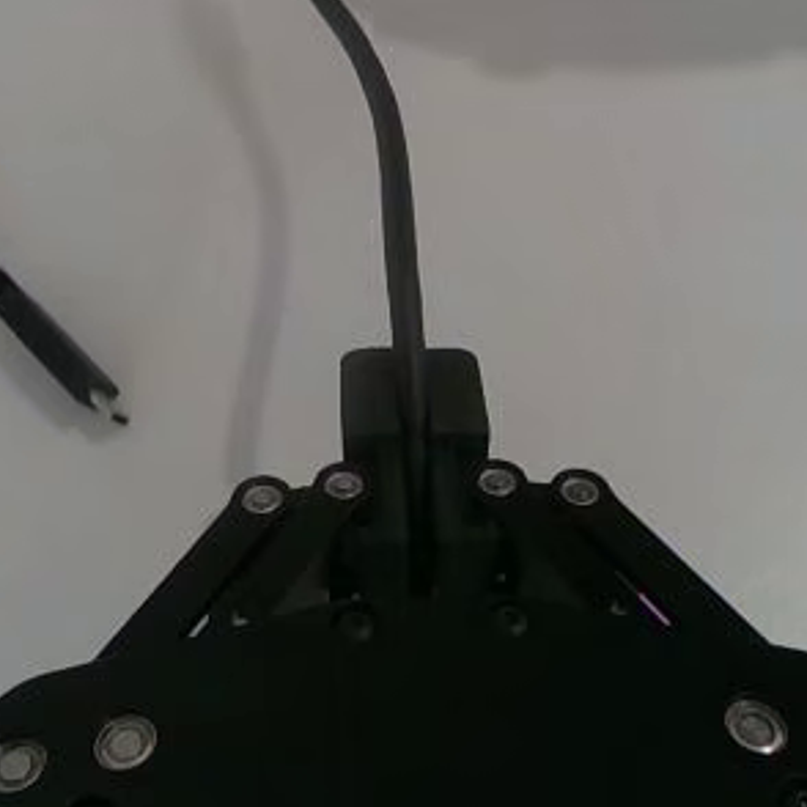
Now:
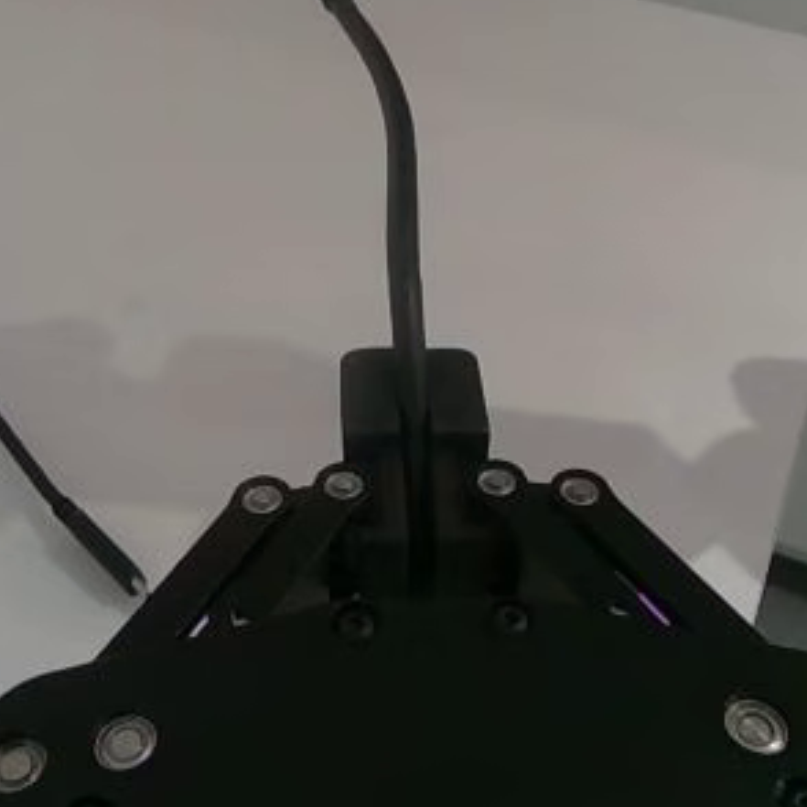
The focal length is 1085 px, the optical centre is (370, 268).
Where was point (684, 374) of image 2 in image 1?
out of view
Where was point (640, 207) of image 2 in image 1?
out of view
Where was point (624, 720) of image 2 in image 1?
on the gripper
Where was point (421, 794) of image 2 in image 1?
on the gripper
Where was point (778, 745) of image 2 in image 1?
on the gripper
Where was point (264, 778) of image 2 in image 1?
on the gripper
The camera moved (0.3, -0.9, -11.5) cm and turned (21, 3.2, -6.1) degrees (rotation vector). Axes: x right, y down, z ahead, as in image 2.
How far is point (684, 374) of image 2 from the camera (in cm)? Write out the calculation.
In image 1: out of view, so can't triangulate
Depth by eye ≈ 38.0 cm
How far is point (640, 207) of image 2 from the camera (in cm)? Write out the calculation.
In image 1: out of view, so can't triangulate
Depth by eye ≈ 46.6 cm
